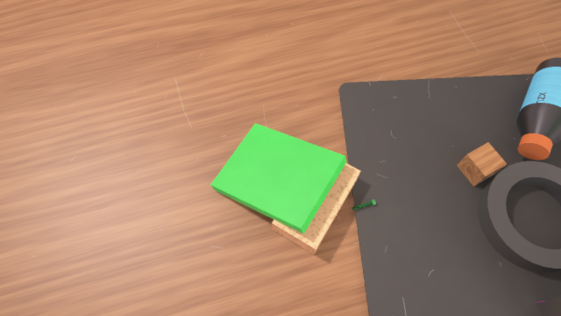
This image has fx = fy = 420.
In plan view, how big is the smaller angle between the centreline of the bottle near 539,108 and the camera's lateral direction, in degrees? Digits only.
61
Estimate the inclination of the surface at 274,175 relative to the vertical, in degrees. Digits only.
72
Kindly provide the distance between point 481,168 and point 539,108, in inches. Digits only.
3.7
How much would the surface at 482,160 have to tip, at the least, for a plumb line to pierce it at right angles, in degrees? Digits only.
0
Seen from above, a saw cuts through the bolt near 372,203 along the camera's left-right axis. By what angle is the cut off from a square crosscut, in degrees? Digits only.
72
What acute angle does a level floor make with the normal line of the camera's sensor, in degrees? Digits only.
65
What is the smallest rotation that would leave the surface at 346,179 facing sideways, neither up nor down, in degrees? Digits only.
90
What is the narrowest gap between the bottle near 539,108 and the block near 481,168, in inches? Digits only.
1.1
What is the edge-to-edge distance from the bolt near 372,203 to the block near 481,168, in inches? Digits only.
4.2
